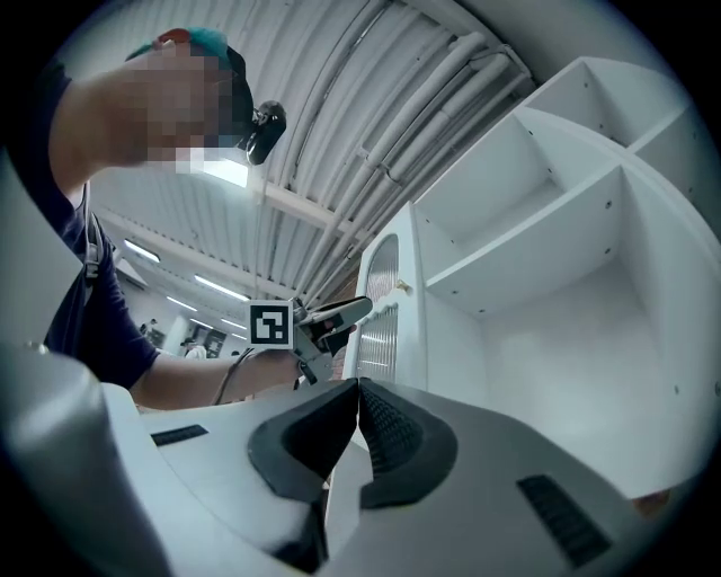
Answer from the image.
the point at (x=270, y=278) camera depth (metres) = 2.88
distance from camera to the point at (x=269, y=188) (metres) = 1.33
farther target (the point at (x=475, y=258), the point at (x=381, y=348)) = point at (x=381, y=348)
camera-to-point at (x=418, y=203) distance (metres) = 0.48
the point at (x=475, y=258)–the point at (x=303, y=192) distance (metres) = 1.68
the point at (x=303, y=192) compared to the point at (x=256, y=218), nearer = point at (x=303, y=192)
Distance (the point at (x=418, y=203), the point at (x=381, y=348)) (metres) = 0.44
